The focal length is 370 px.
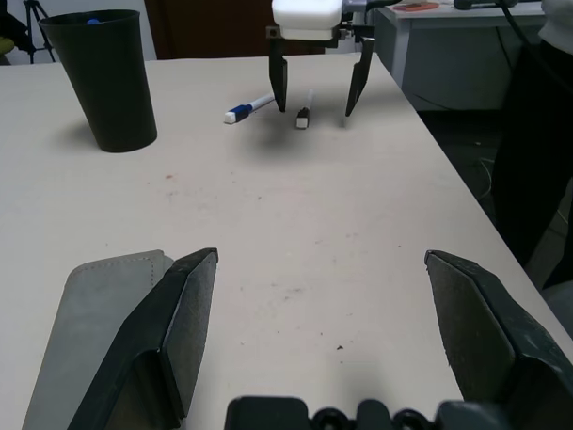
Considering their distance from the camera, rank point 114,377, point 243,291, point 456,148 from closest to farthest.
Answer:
point 114,377 < point 243,291 < point 456,148

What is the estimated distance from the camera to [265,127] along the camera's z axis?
1.316 feet

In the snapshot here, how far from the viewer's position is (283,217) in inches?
10.57

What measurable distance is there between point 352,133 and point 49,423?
0.33 m

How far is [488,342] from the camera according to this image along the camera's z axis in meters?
0.08

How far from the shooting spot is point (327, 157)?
339 millimetres

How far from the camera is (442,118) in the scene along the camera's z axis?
6.103ft

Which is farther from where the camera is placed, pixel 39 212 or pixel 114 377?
pixel 39 212

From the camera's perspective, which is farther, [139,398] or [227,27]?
[227,27]

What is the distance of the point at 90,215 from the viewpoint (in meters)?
0.28

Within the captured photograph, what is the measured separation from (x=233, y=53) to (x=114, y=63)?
6.767ft

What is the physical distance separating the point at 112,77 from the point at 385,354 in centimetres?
31.1

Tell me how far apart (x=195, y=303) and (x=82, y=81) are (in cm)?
30.3

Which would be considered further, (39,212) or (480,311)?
(39,212)

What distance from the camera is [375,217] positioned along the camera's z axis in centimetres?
26.3

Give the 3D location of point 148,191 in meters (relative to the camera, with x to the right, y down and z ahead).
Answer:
(-0.114, -0.020, 0.306)

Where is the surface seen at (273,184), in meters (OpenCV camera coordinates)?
(-0.011, -0.025, 0.305)

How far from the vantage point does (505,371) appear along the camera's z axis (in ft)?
0.24

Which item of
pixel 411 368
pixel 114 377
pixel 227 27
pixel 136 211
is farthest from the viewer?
pixel 227 27

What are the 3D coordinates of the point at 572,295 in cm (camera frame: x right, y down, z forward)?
(26.8, 7.6, 34.4)

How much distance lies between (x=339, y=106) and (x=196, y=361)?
391 millimetres

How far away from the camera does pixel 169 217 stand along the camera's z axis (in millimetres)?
275

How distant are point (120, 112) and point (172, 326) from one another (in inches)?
12.48
